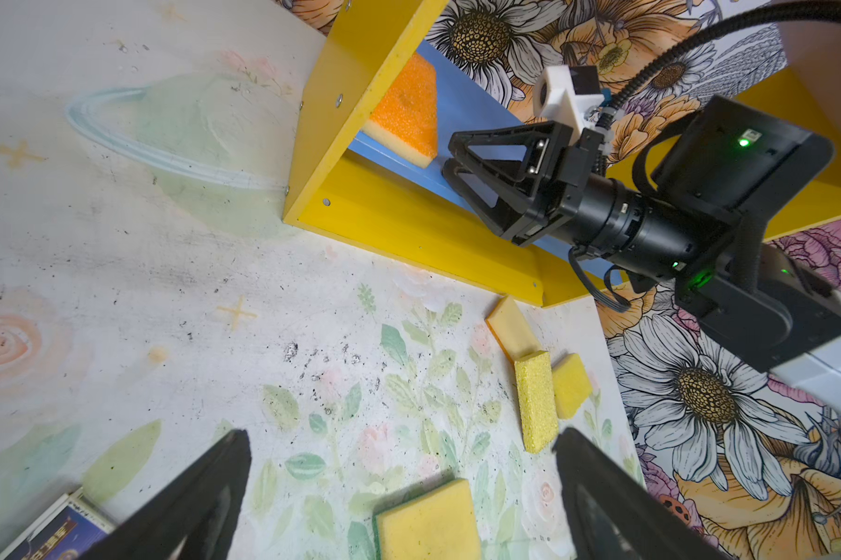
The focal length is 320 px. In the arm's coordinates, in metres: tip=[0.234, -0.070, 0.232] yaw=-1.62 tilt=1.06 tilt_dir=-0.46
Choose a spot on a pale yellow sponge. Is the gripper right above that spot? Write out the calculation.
Pale yellow sponge: pixel (430, 528)
Where the gripper would land: (242, 444)
Gap right in the image ~ 0.182 m
Gap up in the image ~ -0.070 m
Image right, in the arm's axes = (cos(yaw), sin(yaw)) = (cos(-1.62), sin(-1.62)) = (-0.049, -0.999)
Image up, in the arm's axes = (-sin(yaw), cos(yaw)) = (0.999, -0.049)
Move = gap right * image right + gap up * image up = 0.182 * (-0.049, -0.999) + (-0.070) * (0.999, -0.049) = (-0.079, -0.178) m
New position = tip + move = (0.234, -0.070) + (-0.079, -0.178) = (0.155, -0.248) m
Distance to move = sqrt((-0.079)**2 + (-0.178)**2) = 0.195 m
Lined up (within 0.02 m)? 0.195 >= 0.02, so no
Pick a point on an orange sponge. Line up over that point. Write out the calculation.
Orange sponge: pixel (402, 125)
Where the gripper would land: (242, 444)
Gap right in the image ~ 0.043 m
Gap up in the image ~ 0.216 m
Image right, in the arm's axes = (cos(yaw), sin(yaw)) = (cos(-1.62), sin(-1.62)) = (-0.049, -0.999)
Image up, in the arm's axes = (-sin(yaw), cos(yaw)) = (0.999, -0.049)
Move = gap right * image right + gap up * image up = 0.043 * (-0.049, -0.999) + 0.216 * (0.999, -0.049) = (0.214, -0.054) m
New position = tip + move = (0.234, -0.070) + (0.214, -0.054) = (0.448, -0.124) m
Distance to move = sqrt(0.214**2 + (-0.054)**2) = 0.221 m
Already lined up (within 0.02 m)? 0.221 >= 0.02, so no
